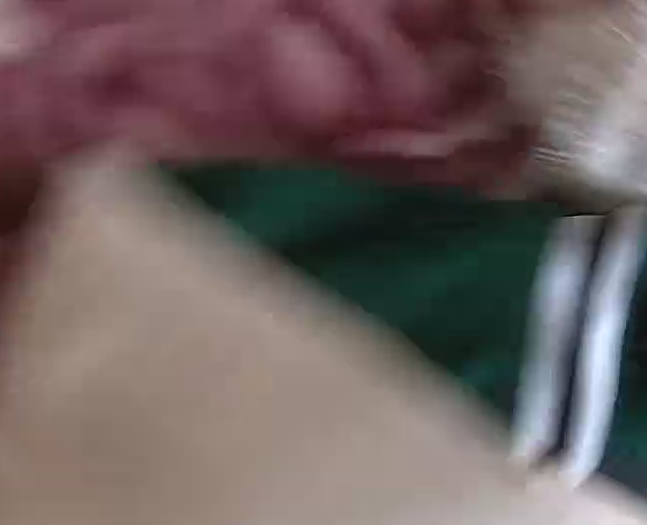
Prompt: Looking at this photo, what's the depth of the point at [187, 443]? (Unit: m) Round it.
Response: Approximately 0.23 m.

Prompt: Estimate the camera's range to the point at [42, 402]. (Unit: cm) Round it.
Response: Approximately 24 cm.

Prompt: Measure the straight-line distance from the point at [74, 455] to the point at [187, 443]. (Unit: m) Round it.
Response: Approximately 0.05 m.

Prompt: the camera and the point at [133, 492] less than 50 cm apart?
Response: Yes.

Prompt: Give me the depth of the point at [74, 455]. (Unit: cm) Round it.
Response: Approximately 23 cm.

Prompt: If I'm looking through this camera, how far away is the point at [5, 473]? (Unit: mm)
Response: Approximately 223 mm.

